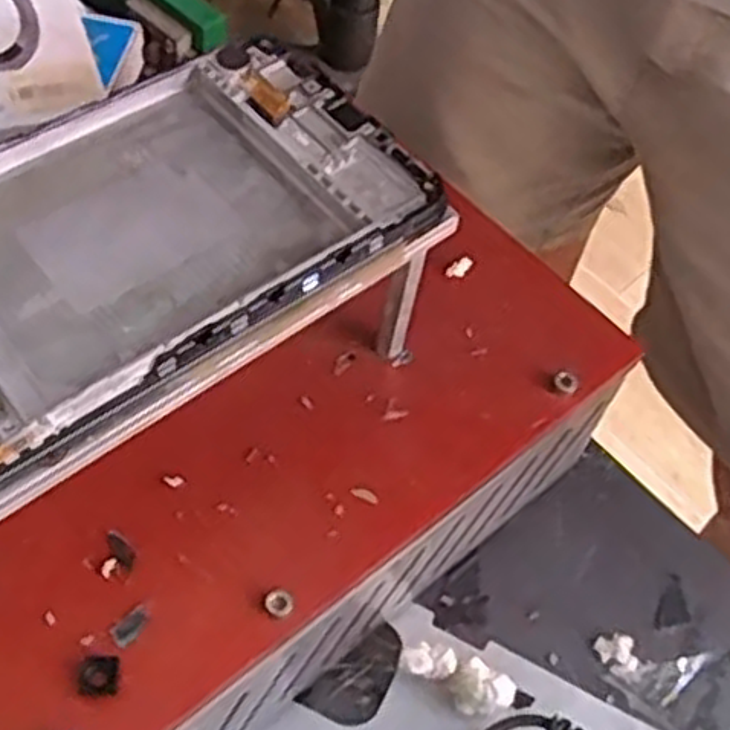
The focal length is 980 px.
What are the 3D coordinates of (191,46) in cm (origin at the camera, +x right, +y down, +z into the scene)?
(-7.3, -13.4, 40.0)

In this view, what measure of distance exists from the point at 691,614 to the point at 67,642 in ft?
0.676

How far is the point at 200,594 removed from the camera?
0.232m

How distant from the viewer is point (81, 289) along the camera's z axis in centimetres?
20.6

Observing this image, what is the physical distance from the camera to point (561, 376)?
275mm

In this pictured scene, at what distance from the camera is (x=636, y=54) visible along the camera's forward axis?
52.1 cm

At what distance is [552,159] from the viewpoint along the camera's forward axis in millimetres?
623

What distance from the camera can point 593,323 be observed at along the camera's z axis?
0.942 ft

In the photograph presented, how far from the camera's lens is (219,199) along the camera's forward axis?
22.5 cm

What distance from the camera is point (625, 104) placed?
0.547m

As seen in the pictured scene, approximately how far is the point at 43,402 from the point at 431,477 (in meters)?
0.108

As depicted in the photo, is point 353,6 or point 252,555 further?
point 353,6

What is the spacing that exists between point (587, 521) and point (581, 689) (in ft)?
0.188

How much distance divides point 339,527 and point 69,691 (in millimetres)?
74

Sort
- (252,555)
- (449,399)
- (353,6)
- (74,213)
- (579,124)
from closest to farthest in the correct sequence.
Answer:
(74,213), (252,555), (449,399), (579,124), (353,6)

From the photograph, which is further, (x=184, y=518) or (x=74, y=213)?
(x=184, y=518)

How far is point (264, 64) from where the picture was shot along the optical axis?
0.815 feet

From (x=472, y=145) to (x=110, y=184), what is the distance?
1.413 ft

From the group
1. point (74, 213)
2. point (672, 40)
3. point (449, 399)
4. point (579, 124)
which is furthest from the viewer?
point (579, 124)

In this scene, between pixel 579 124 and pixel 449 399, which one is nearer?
pixel 449 399

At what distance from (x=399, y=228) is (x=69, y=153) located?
81 mm

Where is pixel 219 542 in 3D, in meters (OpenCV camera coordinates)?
(-0.036, 0.043, 0.240)

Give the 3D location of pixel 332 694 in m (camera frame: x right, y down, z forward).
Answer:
(-0.010, 0.099, 0.301)
